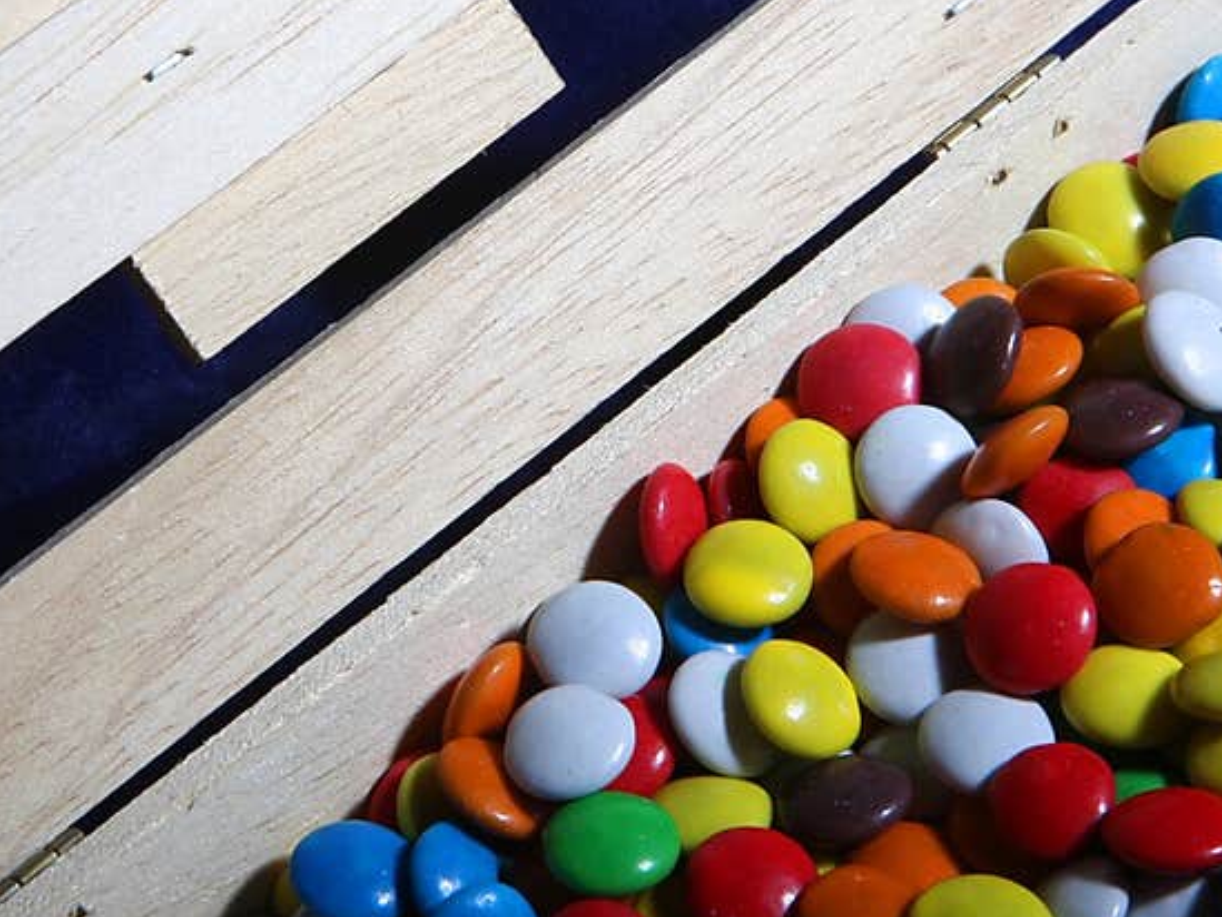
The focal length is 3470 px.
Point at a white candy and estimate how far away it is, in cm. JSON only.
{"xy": [568, 742], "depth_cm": 34.8}
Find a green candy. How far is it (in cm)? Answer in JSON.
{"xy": [611, 844], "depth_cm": 34.2}
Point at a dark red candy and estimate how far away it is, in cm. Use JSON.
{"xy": [1174, 831], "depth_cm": 32.9}
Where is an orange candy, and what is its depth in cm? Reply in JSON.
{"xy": [1160, 586], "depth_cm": 34.7}
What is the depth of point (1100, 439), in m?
0.360
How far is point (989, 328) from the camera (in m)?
0.366
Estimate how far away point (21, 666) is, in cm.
35.3
